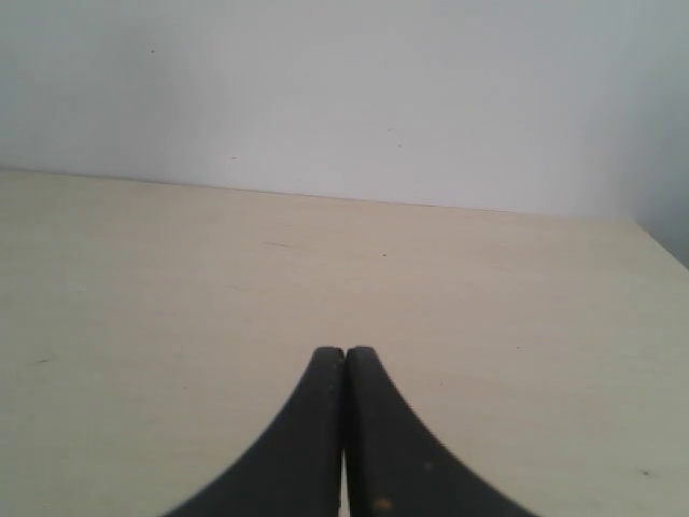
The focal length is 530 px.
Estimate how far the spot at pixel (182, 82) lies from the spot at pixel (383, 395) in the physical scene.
0.634 m
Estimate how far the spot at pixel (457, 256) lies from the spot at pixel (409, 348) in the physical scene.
0.190 m
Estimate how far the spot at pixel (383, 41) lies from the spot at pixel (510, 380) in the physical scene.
0.406 m
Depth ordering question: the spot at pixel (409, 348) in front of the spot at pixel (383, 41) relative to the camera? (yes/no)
yes
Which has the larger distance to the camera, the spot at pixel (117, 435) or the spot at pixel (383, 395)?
the spot at pixel (117, 435)
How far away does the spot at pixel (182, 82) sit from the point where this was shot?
0.653 m
